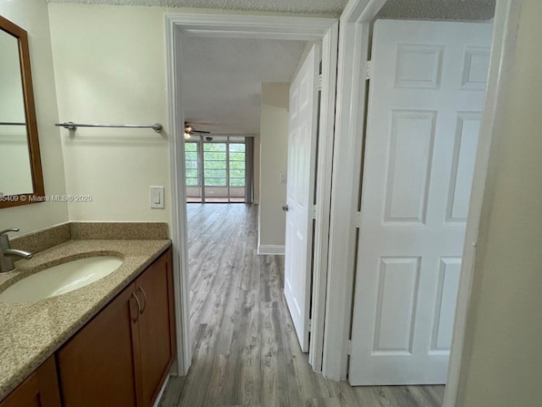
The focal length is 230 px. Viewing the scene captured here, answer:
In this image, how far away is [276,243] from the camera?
11.4 feet

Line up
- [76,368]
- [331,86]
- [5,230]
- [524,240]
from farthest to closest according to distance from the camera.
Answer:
1. [331,86]
2. [5,230]
3. [76,368]
4. [524,240]

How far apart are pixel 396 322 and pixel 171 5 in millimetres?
2126

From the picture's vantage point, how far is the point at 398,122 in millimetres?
1181

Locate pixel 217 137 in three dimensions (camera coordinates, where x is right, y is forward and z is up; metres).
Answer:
(-1.81, 7.97, 2.28)

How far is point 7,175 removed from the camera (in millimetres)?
1044

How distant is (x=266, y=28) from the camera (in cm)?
125

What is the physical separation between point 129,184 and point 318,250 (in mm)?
1171

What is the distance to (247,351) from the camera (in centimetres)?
168

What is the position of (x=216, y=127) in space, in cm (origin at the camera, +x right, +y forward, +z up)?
(-146, 630, 207)

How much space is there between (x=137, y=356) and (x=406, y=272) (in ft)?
4.51

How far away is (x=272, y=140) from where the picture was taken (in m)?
3.16

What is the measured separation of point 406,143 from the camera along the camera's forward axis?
119 centimetres

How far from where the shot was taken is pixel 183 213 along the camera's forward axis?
1.40 m

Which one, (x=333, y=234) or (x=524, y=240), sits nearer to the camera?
(x=524, y=240)

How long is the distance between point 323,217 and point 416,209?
0.48 metres

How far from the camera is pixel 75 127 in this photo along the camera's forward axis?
4.14 ft

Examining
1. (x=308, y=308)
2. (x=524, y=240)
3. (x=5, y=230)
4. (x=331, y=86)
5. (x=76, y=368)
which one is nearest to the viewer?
(x=524, y=240)

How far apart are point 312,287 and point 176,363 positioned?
98 centimetres

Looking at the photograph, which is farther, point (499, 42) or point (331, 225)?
point (331, 225)

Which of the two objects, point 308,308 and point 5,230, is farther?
point 308,308

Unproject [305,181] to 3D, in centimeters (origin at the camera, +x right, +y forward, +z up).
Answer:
(23, 159, 15)

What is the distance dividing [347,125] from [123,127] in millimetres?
1218
